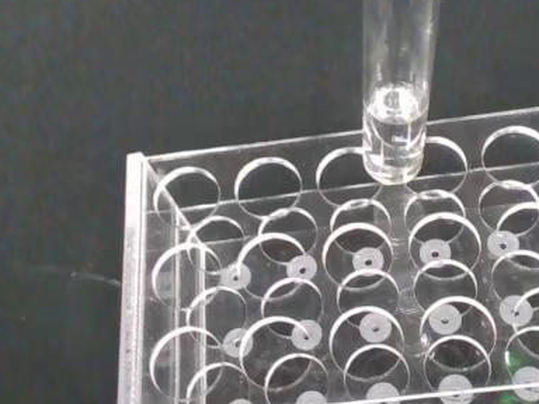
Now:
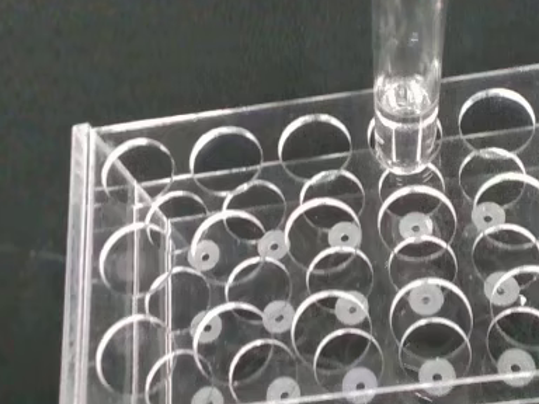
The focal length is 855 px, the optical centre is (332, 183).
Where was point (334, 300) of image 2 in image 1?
[361, 319]
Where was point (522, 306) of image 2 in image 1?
[537, 325]
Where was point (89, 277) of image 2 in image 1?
[143, 292]
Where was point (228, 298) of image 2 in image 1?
[264, 314]
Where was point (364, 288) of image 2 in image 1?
[391, 306]
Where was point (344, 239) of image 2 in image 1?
[368, 263]
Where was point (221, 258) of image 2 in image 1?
[252, 279]
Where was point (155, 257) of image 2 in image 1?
[192, 277]
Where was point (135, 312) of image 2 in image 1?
[179, 325]
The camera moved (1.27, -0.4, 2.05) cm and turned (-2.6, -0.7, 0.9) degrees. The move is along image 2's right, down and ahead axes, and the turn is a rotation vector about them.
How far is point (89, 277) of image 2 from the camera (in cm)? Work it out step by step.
Same point in image 1: (143, 292)
Lens distortion: small
Without the rotation = (143, 292) rotated by (2.6, 0.7, -0.9) degrees = (156, 255)
Disparity in x = 156 - 89 = 67 px
Pixels from centre = 156 - 332 = -176 px
Depth = (focal length * move right - pixels from centre * move ahead) / disparity = (855 * 1.27 - (-176) * 2.05) / 67 = (1085.85 - (-360.8)) / 67 = 1446.65 / 67 = 21.6 cm
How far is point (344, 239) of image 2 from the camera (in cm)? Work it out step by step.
Same point in image 1: (368, 263)
Lens distortion: small
Without the rotation = (368, 263) rotated by (2.6, 0.7, -0.9) degrees = (379, 223)
Disparity in x = 379 - 344 = 35 px
Pixels from centre = 379 - 332 = 47 px
Depth = (focal length * move right - pixels from centre * move ahead) / disparity = (855 * 1.27 - 47 * 2.05) / 35 = (1085.85 - 96.35) / 35 = 989.5 / 35 = 28.3 cm
